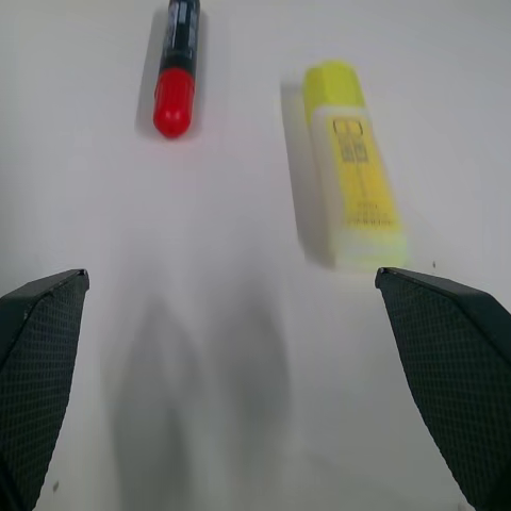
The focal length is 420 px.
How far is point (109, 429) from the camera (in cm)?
12.7
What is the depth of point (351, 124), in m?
0.181
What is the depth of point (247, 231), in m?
0.174
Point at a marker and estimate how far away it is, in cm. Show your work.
Position in the image: (178, 64)
Edges: (159, 67), (195, 69)
Apparent span = √((195 - 159)² + (69 - 67)²) = 36 px
Real span ≈ 1.7 cm
Depth = focal length · real span / apparent span = 420 · 1.7 / 36 = 19.8 cm
